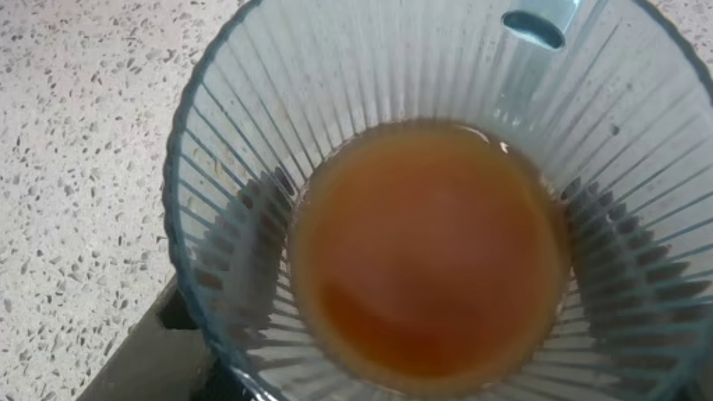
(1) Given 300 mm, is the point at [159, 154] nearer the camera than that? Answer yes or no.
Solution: Yes.
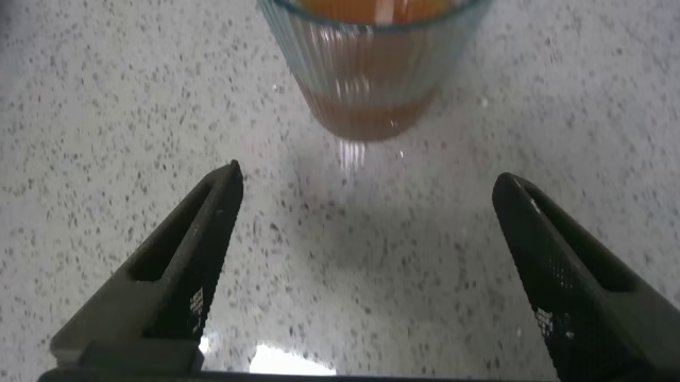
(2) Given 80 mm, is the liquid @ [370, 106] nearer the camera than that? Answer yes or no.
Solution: No.
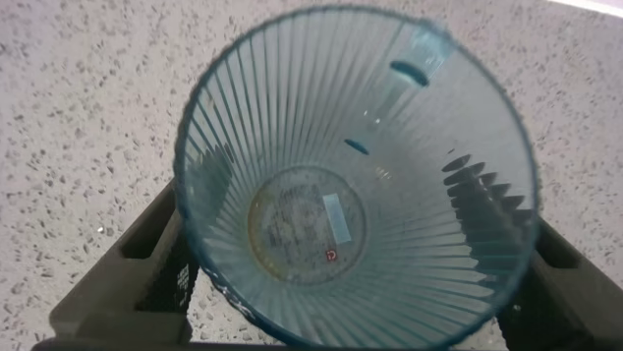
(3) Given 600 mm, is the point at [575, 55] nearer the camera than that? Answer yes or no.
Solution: Yes.
